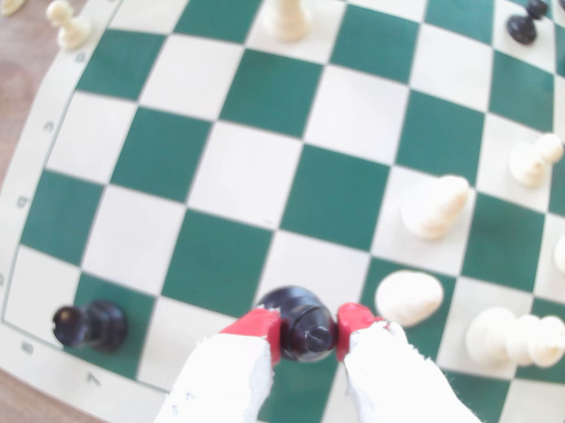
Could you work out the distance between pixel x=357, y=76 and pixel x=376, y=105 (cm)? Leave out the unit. 1.6
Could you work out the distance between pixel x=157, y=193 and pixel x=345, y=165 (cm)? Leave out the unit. 7.5
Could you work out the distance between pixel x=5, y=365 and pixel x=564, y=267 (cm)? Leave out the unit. 25.1
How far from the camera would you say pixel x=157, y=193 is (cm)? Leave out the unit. 18.8
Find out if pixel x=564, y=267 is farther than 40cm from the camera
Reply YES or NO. NO.
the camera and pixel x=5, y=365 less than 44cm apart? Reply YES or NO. YES.
